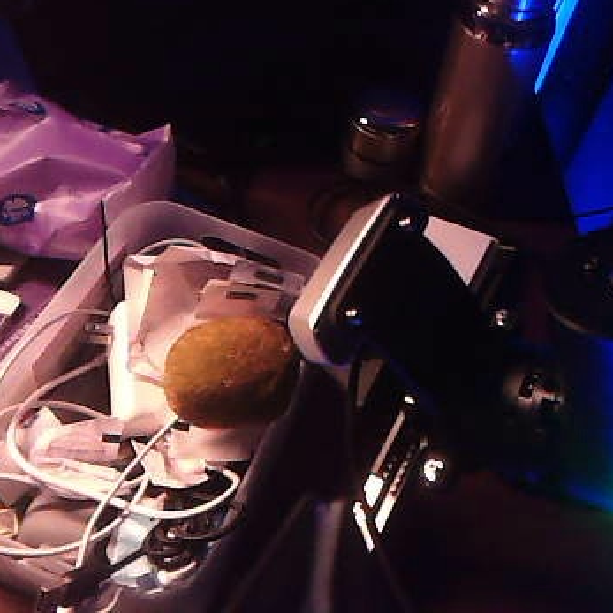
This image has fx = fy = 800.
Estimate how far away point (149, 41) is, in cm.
75.9
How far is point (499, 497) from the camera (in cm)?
52.7
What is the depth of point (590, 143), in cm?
192.4
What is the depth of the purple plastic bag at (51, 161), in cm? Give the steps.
Actual size: about 10.1 cm
Endpoints: (26, 254), (65, 110)
Apparent size = sqrt((65 - 26)^2 + (254 - 110)^2) = 149 px
Depth = focal length * actual size / apparent size = 800 * 10.1 / 149 = 54.2 cm
